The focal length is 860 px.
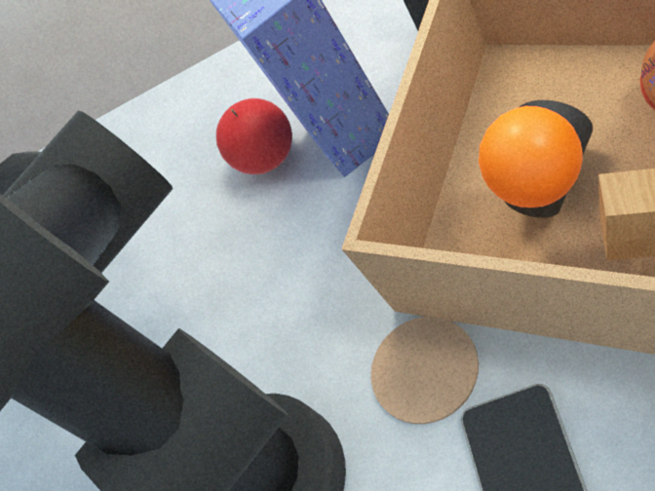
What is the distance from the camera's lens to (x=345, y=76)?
2.486ft

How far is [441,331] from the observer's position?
721mm

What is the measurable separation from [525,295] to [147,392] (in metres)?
0.27

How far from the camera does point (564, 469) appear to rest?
24.56 inches

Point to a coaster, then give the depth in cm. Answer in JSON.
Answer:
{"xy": [424, 370], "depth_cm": 71.1}

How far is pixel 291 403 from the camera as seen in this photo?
712 millimetres

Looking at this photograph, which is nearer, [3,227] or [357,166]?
[3,227]

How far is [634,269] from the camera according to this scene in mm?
678

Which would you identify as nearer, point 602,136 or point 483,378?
point 483,378

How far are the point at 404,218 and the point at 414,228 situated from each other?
0.03 m

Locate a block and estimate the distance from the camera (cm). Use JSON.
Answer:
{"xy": [635, 213], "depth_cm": 57.9}

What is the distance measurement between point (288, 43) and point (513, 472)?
0.38 metres

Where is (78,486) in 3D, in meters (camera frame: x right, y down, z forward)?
(-0.229, 0.222, 0.804)

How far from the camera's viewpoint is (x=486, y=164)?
639mm

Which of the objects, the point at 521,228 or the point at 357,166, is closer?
the point at 521,228

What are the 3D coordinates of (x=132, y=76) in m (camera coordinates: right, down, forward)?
(-0.280, -0.243, 1.249)

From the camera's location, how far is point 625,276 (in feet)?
1.82

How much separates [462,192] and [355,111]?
123mm

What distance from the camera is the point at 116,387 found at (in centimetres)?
53.4
